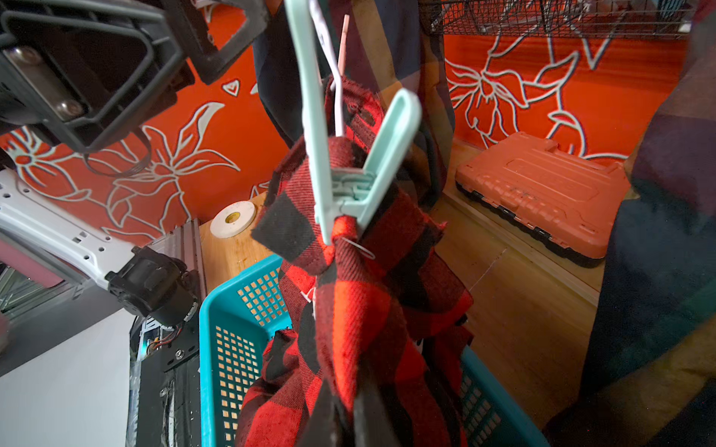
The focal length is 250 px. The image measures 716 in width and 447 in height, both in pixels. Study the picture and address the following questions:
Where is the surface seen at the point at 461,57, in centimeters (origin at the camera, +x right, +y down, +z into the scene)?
(25.1, -37.9, 62.2)

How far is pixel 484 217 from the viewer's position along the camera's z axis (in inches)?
19.32

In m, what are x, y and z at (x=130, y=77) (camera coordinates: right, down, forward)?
(-0.112, -0.067, 0.119)

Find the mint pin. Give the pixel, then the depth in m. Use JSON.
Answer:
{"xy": [319, 154], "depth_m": 0.073}

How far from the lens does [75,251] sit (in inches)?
13.63

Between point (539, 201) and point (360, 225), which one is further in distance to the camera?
point (539, 201)

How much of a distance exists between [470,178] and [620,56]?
263mm

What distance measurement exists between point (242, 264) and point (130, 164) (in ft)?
1.174

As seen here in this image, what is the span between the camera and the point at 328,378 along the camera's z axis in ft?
0.237

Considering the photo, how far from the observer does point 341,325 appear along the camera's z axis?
75 mm

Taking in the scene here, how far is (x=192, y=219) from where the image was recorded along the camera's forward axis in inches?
28.06

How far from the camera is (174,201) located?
0.666m

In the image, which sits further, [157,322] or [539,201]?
[157,322]

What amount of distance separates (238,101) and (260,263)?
1.492 ft

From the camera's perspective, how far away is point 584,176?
1.459ft

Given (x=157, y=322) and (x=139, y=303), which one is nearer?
(x=139, y=303)

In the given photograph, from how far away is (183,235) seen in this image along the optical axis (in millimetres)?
674

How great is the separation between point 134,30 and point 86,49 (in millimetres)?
34
